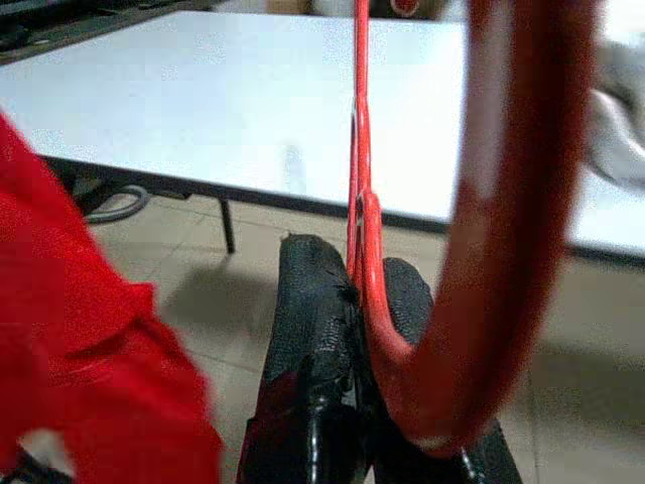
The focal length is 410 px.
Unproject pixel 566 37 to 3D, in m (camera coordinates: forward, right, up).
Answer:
(0.042, 0.025, 0.021)

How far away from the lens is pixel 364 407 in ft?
0.20

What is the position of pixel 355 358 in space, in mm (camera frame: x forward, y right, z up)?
(63, 5, -18)

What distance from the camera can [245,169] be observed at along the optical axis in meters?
0.35

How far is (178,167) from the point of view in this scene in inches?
13.96

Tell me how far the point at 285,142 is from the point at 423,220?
0.535 ft

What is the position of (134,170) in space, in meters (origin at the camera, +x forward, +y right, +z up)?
(0.357, -0.167, 0.062)

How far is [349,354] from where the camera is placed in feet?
0.21

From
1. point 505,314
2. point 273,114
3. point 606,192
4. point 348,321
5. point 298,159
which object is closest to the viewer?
point 505,314

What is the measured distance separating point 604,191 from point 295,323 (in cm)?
30.5

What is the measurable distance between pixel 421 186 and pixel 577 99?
27.2 centimetres

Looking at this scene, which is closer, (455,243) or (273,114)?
(455,243)

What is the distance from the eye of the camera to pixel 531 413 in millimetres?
890

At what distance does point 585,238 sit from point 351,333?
0.24 m

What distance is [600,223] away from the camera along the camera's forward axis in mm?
262

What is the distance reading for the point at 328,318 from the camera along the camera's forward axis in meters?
0.07

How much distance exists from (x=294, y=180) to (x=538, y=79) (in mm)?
287

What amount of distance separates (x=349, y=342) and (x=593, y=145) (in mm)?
331

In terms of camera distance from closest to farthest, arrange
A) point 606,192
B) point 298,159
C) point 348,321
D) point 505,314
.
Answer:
point 505,314
point 348,321
point 606,192
point 298,159

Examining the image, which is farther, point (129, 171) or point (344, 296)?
point (129, 171)

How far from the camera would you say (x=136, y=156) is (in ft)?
1.23

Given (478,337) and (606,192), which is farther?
(606,192)

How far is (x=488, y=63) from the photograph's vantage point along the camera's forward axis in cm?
4.7
